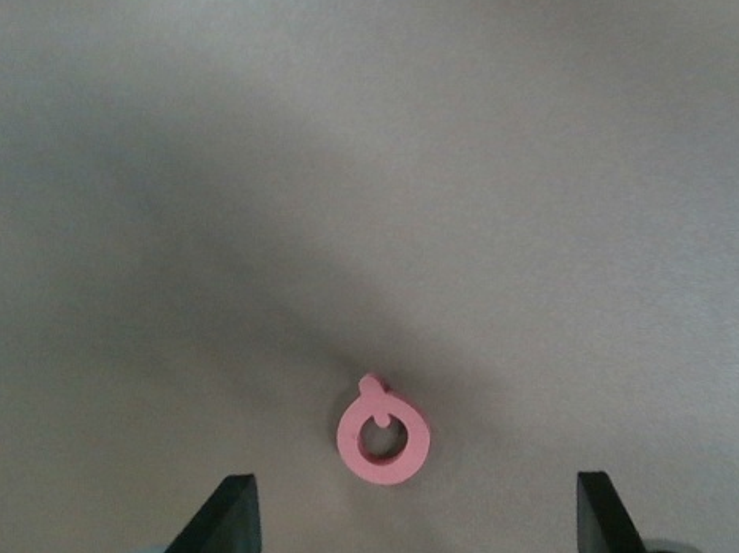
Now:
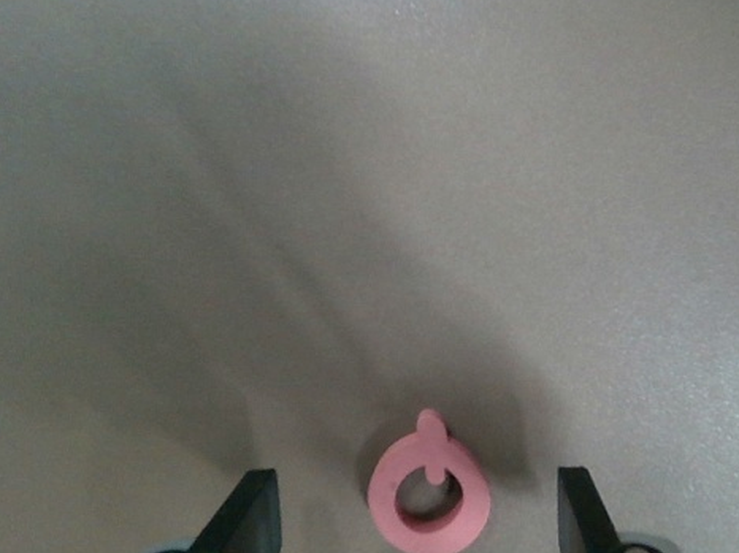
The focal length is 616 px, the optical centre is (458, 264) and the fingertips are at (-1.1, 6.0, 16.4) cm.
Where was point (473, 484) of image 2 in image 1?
[414, 422]
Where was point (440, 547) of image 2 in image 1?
[396, 474]
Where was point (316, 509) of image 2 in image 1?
[286, 456]
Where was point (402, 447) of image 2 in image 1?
[354, 405]
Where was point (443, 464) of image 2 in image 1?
[387, 411]
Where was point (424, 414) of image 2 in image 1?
[364, 377]
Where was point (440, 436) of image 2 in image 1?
[379, 391]
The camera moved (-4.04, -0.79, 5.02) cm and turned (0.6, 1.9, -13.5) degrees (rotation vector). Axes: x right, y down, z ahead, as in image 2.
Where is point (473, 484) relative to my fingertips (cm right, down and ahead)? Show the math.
In image 1: (414, 422)
Lens distortion: small
With the camera's turn undone = (414, 422) rotated by (-0.6, -1.9, 13.5) degrees = (357, 412)
Parallax in x = 357 - 473 = -116 px
Pixels from centre = 357 - 458 = -101 px
Depth = (focal length × move right - pixels from centre × move ahead) / parallax = (616 × (-4.04) - (-101) × 5.02) / (-116) = (-2488.64 - (-507.02)) / (-116) = -1981.62 / (-116) = 17.1 cm
Right of the camera = (x - centre x) × depth / focal length = (473 - 458) × 17.1 / 616 = 0.4 cm
Down from the camera = (y - centre y) × depth / focal length = (484 - 264) × 17.1 / 616 = 6.1 cm
From the fingertips = (right, down, depth) - fingertips = (0.4, 6.1, 17.1) - (-1.1, 6.0, 16.4) = (1.5, 0.1, 0.7) cm
Between the fingers? maybe
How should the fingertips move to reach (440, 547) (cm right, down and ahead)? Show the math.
In image 1: (396, 474)
Lens distortion: small
With the camera's turn undone = (396, 474) rotated by (-0.6, -1.9, 13.5) degrees = (327, 459)
Parallax in x = 327 - 440 = -113 px
Pixels from centre = 327 - 458 = -131 px
Depth = (focal length × move right - pixels from centre × move ahead) / parallax = (616 × (-4.04) - (-131) × 5.02) / (-113) = (-2488.64 - (-657.62)) / (-113) = -1831.02 / (-113) = 16.2 cm
Right of the camera = (x - centre x) × depth / focal length = (440 - 458) × 16.2 / 616 = -0.5 cm
Down from the camera = (y - centre y) × depth / focal length = (547 - 264) × 16.2 / 616 = 7.4 cm
From the fingertips = (right, down, depth) - fingertips = (-0.5, 7.4, 16.2) - (-1.1, 6.0, 16.4) = (0.6, 1.4, -0.2) cm
Between the fingers? maybe
